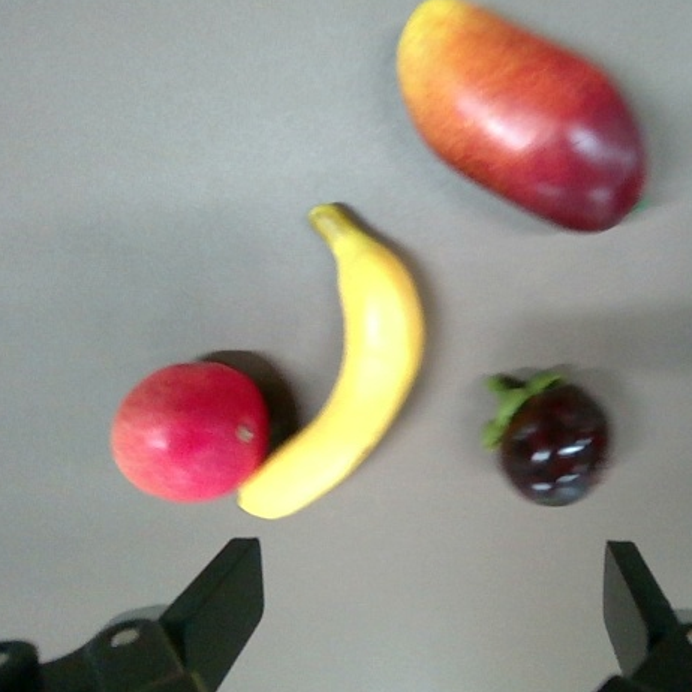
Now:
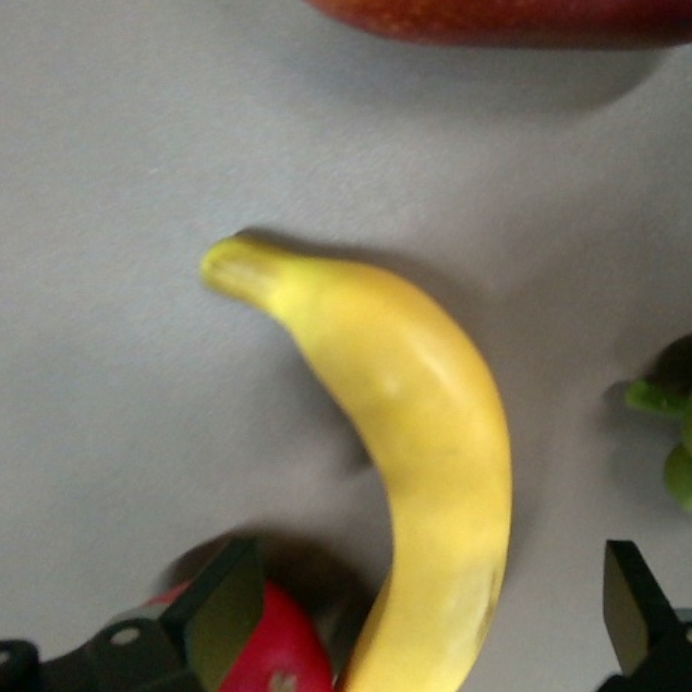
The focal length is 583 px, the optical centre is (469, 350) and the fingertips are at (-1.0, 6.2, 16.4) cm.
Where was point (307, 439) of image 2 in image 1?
[316, 321]
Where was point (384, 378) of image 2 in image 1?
[371, 307]
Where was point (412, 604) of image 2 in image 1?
[326, 426]
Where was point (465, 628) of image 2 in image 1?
[349, 451]
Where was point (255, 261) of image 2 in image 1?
[338, 223]
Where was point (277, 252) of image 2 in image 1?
[351, 223]
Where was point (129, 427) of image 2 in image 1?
[228, 269]
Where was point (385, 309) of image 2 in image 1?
[389, 276]
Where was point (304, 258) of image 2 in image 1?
[362, 232]
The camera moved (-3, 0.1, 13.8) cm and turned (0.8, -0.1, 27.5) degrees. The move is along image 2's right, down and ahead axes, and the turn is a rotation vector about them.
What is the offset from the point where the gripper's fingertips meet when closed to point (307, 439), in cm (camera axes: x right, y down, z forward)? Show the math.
In image 1: (316, 321)
Lens distortion: small
Corrected for the turn = (316, 321) rotated by (-0.8, 0.1, -27.5) degrees = (323, 403)
Disparity in y = 403 - 439 = -36 px
Pixels from centre = 403 - 350 = 53 px
Depth = (focal length × move down - pixels from centre × move ahead) / disparity = (583 × 0.1 - 53 × 13.8) / (-36) = (58.3 - 731.4) / (-36) = -673.1 / (-36) = 18.7 cm
Right of the camera = (x - centre x) × depth / focal length = (307 - 469) × 18.7 / 583 = -5.2 cm
Down from the camera = (y - centre y) × depth / focal length = (439 - 350) × 18.7 / 583 = 2.9 cm
Offset = (right, down, depth) - fingertips = (-5.2, 2.9, 18.7) - (-1.0, 6.2, 16.4) = (-4.2, -3.3, 2.3) cm
Is that point where the fingertips would close? no
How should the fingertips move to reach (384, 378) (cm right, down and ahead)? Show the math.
In image 1: (371, 307)
Lens distortion: small, but the parallax is too slight for a reliable depth
Depth ≈ 14.7 cm
Right of the camera = (x - centre x) × depth / focal length = (384 - 469) × 14.7 / 583 = -2.1 cm
Down from the camera = (y - centre y) × depth / focal length = (378 - 350) × 14.7 / 583 = 0.7 cm
Offset = (right, down, depth) - fingertips = (-2.1, 0.7, 14.7) - (-1.0, 6.2, 16.4) = (-1.1, -5.5, -1.7) cm
Is that point where the fingertips would close? no
